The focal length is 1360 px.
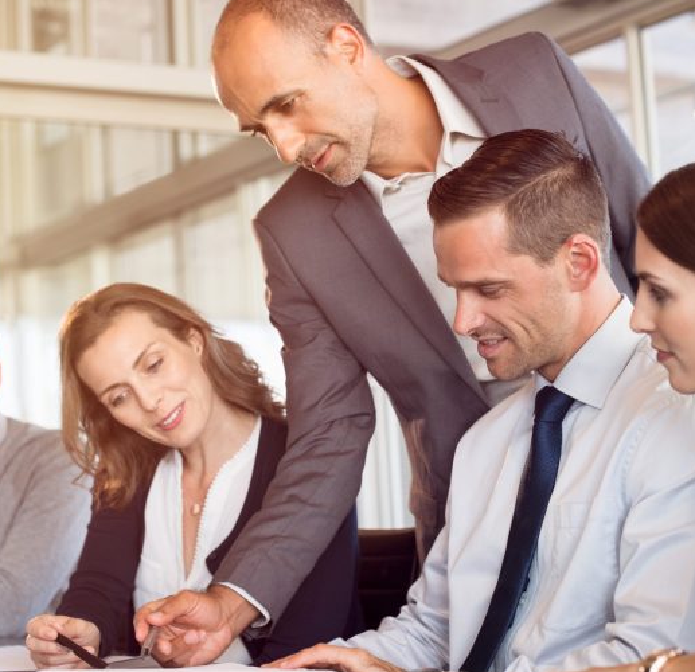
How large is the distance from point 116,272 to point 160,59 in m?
0.79

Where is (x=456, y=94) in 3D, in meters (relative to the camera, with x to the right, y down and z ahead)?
(0.19, -0.41, 2.34)

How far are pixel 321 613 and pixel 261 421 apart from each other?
444 millimetres

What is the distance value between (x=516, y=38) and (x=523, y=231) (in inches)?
25.5

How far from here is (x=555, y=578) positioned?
68.0 inches

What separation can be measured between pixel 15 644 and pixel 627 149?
145 centimetres

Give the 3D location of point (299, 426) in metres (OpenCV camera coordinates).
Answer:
(-0.09, 0.16, 2.42)

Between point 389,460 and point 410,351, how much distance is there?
264 cm

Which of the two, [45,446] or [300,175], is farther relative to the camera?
[45,446]

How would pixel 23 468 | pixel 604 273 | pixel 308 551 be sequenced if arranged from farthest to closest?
pixel 23 468 > pixel 308 551 > pixel 604 273

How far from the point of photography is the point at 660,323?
1.53 meters

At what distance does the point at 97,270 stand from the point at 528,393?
2.86m

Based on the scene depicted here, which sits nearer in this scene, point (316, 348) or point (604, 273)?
point (604, 273)

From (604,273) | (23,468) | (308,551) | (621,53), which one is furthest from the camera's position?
(621,53)

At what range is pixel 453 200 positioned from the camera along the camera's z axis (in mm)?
1941

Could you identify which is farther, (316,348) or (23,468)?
(23,468)

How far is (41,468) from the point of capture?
123 inches

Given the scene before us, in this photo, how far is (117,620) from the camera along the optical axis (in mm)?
2484

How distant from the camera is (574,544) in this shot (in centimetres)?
171

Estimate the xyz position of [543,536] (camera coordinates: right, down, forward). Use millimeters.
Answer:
(253, 259, 1754)

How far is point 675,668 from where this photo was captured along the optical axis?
1.27 metres

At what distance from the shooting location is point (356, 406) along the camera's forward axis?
8.01 ft

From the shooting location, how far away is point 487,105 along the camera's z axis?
2309 mm
